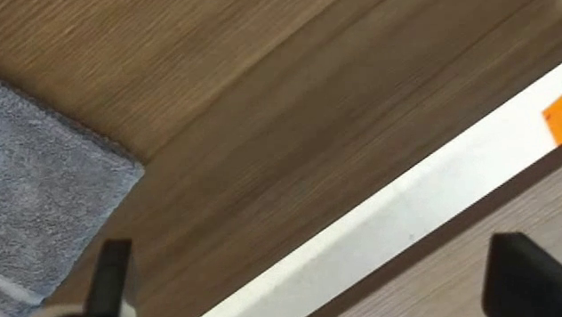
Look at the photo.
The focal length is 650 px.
Compute the depth of pixel x=314, y=294 in camera coordinates.
a: 504.2 cm b: 277.9 cm c: 153.1 cm d: 84.4 cm
c
For this image, is the camera closer to pixel x=425, y=199 or not, when compared with pixel x=220, y=285?
a: No b: Yes
a
Distance from camera: which is greater, pixel x=309, y=197 or pixel x=106, y=134?
a: pixel x=106, y=134 b: pixel x=309, y=197
b
What distance is pixel x=212, y=57 from the camera at?
a: 22.5 cm b: 43.7 cm
b
How far does the camera sit from pixel x=224, y=244?
a: 51.9 cm b: 16.2 cm c: 28.9 cm
a
Report the point-to-point distance between pixel x=106, y=134 and pixel x=212, y=57.
a: 18.2 cm b: 9.1 cm c: 2.3 cm d: 4.5 cm
b
